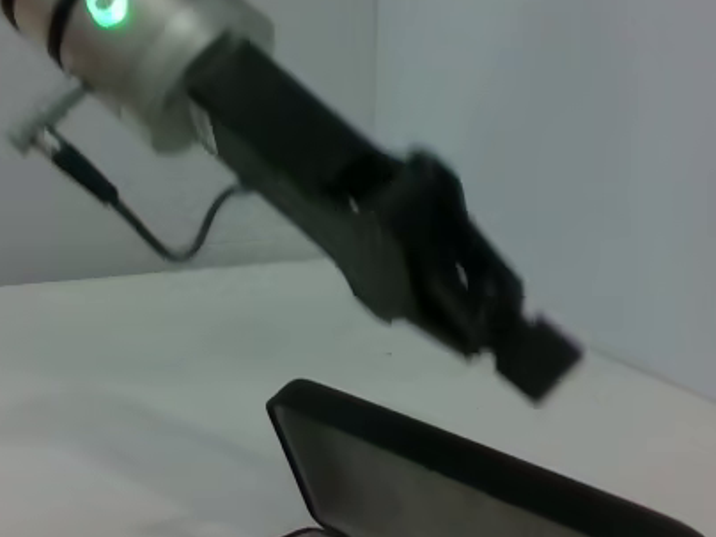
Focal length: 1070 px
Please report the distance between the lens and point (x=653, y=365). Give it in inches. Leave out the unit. 27.3
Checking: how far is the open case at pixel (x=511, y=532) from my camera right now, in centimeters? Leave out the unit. 33.7
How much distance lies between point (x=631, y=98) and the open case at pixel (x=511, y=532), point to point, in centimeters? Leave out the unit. 40.9
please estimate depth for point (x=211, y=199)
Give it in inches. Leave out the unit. 36.1
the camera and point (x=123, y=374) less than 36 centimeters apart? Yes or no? No
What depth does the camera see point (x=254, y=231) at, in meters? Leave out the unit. 0.944
